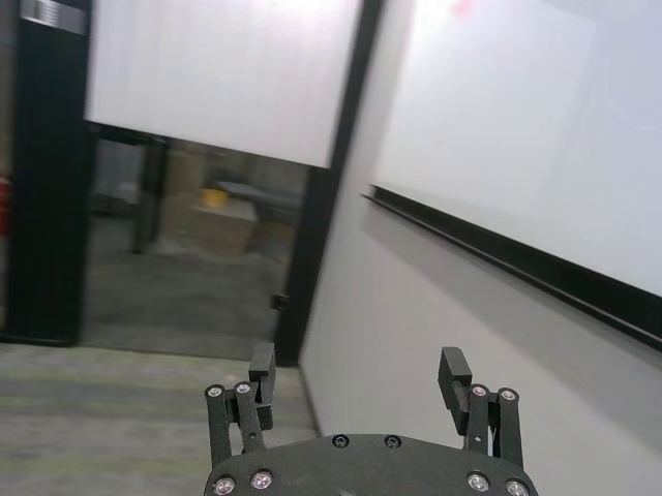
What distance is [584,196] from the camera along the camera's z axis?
631 millimetres

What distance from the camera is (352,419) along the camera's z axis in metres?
1.341

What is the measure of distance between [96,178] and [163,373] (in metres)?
0.883

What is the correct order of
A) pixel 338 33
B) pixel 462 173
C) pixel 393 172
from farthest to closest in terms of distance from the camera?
pixel 338 33 → pixel 393 172 → pixel 462 173

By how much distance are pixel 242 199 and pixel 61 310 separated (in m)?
0.923

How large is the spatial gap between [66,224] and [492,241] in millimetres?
1629

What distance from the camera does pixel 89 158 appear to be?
61.93 inches

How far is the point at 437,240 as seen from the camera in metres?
1.009

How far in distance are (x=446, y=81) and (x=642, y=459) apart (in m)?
0.914

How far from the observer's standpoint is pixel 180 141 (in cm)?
165.1

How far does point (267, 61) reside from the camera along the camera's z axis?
5.181 ft

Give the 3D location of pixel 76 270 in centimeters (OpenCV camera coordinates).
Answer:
(-107.9, 8.4, 171.2)

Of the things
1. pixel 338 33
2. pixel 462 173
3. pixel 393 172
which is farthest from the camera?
pixel 338 33

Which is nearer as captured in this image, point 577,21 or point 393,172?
point 577,21

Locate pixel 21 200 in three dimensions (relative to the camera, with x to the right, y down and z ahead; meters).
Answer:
(-1.207, -0.192, 1.573)

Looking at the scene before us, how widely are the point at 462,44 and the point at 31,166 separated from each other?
5.169 ft

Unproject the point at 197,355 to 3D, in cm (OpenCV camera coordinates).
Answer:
(-65.3, 51.6, 198.3)

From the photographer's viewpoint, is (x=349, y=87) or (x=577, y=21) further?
(x=349, y=87)

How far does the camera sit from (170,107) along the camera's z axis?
155.2 cm

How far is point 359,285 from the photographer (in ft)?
4.773

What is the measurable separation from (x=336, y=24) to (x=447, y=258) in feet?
3.736

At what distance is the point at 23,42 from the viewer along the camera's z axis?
55.23 inches

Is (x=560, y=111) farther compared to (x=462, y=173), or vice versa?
(x=462, y=173)
